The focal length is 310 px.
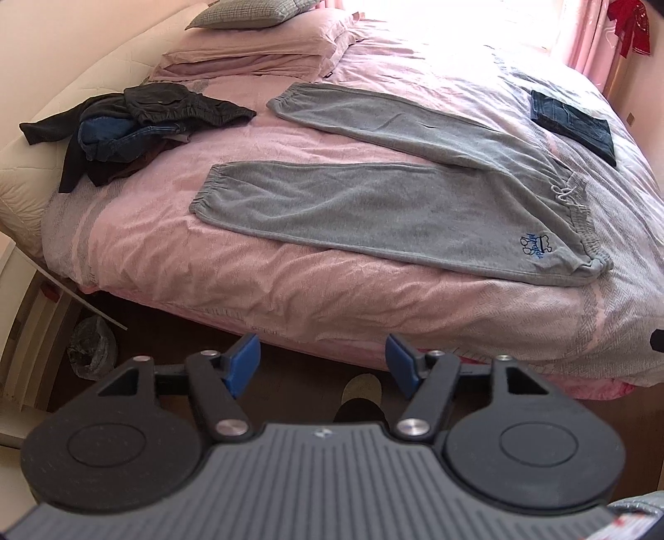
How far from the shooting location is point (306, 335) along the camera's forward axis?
56.5cm

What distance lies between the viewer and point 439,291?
0.448 m

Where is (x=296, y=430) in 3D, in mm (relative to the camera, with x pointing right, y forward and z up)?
(-7, 61, -36)

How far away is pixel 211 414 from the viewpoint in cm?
6.5

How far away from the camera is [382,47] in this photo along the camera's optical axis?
1.008 metres

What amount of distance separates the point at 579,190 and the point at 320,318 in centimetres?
67.9

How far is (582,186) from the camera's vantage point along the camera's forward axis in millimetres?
550

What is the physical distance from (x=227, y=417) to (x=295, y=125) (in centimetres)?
79.3

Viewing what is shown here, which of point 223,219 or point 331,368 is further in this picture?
point 331,368

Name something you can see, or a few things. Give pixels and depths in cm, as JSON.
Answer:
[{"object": "bagged bin", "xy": [89, 349], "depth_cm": 91.6}]

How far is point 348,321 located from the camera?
1.671ft

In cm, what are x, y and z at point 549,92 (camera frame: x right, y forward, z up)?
(85.5, 82.0, 66.8)

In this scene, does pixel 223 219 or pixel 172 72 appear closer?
pixel 223 219

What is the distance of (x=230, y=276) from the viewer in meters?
0.506

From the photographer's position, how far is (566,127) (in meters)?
0.670

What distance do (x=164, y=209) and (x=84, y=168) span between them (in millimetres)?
367

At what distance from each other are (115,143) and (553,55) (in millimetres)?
2424

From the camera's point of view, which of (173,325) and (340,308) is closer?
(340,308)
